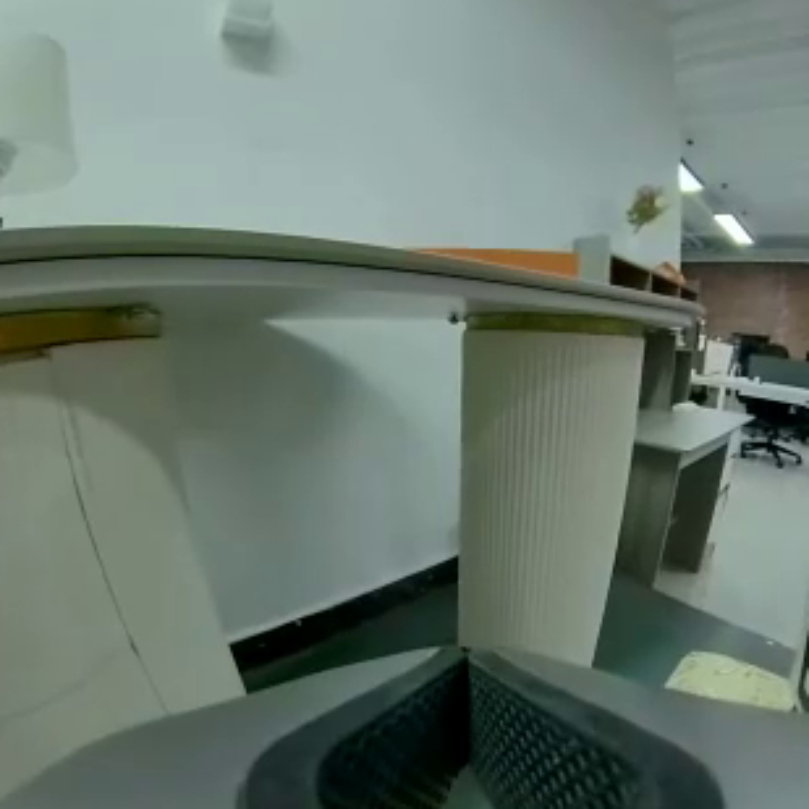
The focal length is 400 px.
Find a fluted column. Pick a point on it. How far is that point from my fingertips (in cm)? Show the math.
Where the fingertips would meet: at (487, 636), depth ≈ 11.0 cm
Fluted column: at (548, 483), depth ≈ 54.9 cm
Forward = object depth - fingertip depth = 54.9 - 11.0 = 43.9 cm
Right of the fingertips ≈ 11.6 cm
Down from the fingertips ≈ -1.2 cm
Total distance = sqrt(forward^2 + right^2 + down^2) = sqrt(43.9^2 + 11.6^2 + (-1.2)^2) = 45.4 cm
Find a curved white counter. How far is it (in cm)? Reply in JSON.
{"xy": [153, 270], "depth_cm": 16.8}
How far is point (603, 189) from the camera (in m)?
1.200
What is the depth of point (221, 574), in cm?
71.4
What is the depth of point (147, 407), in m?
0.278
